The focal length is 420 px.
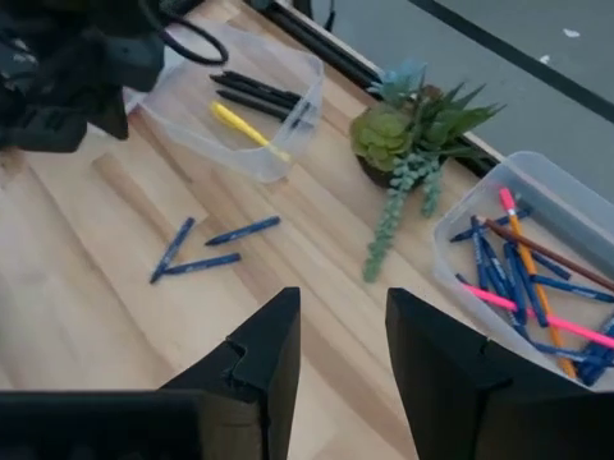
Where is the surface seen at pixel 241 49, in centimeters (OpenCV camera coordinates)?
(-9.4, -26.0, 59.5)

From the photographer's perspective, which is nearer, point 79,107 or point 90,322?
point 79,107

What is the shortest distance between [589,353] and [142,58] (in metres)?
0.47

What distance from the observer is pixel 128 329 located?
1.452 feet

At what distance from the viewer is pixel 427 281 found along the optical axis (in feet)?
1.40

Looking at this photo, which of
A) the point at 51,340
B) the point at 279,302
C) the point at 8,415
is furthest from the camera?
the point at 51,340

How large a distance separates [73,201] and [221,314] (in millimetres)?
253

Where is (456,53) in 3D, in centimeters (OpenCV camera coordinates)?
(59.5, -70.6, 164.5)

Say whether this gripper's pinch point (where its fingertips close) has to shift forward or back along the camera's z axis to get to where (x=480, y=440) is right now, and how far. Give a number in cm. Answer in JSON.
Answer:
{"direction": "back", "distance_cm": 4.8}

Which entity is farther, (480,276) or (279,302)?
(480,276)

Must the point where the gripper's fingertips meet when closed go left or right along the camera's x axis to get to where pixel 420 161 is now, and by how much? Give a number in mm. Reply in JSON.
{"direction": "right", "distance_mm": 101}

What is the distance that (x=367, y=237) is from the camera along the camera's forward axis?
45.4cm

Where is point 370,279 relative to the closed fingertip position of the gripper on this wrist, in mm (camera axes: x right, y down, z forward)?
(55, 32, 324)

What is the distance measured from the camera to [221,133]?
537 millimetres

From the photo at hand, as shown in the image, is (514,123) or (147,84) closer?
(147,84)

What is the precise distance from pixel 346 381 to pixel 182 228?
0.25m

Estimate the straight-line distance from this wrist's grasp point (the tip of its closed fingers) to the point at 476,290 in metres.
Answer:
0.33

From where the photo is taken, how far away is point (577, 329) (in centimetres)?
37.3

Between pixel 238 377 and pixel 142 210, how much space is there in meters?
0.48

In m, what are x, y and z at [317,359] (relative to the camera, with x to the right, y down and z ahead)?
(0.011, 0.128, 0.407)

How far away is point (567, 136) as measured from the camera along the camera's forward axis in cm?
144.0

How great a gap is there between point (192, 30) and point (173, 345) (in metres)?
0.45

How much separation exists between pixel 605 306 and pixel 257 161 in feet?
1.31

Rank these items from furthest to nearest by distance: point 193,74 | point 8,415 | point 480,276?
point 193,74 > point 480,276 > point 8,415

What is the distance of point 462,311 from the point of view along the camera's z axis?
0.41 metres

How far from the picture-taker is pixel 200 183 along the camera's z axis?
508 millimetres

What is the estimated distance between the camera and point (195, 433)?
3.5 centimetres
